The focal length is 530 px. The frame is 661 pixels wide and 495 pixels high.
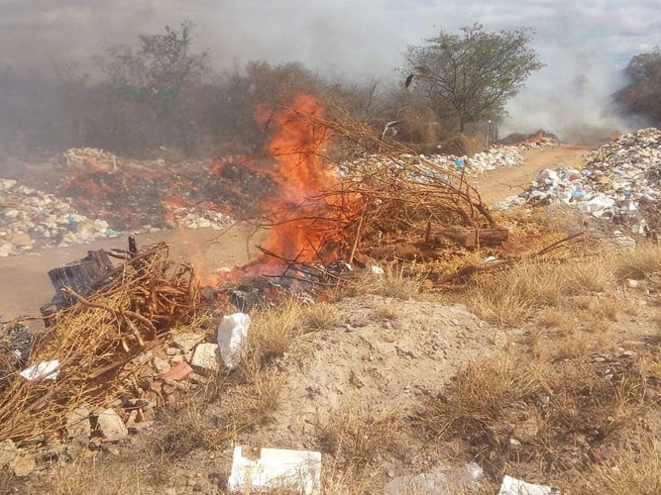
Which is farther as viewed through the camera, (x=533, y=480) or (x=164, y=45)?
(x=164, y=45)

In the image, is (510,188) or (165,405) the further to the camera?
(510,188)

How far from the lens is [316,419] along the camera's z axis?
9.56ft

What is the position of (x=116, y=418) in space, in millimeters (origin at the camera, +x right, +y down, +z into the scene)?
(-1241, 991, 3056)

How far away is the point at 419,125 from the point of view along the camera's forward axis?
50.9 ft

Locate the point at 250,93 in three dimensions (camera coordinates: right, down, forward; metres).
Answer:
(-2.08, -3.99, 13.67)

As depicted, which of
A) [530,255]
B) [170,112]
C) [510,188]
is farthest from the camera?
[170,112]

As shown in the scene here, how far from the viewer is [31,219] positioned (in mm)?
9161

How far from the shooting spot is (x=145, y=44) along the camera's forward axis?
14.3 m

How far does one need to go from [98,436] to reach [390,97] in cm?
1541

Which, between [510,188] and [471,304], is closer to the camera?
[471,304]

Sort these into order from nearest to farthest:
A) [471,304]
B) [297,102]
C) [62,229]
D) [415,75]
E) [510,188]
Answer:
[471,304]
[297,102]
[62,229]
[510,188]
[415,75]

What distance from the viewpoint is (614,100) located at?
2597cm

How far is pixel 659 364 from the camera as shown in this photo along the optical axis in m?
3.02

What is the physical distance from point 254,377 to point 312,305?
103 cm

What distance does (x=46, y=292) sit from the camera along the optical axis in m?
6.48

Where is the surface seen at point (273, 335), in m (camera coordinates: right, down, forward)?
(-0.37, 0.56, 3.40)

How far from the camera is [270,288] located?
16.0ft

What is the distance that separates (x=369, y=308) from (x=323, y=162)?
327 cm

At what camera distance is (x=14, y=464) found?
2.68 m

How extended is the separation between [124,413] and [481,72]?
701 inches

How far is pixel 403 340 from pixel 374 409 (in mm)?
657

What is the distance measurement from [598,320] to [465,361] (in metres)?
1.12
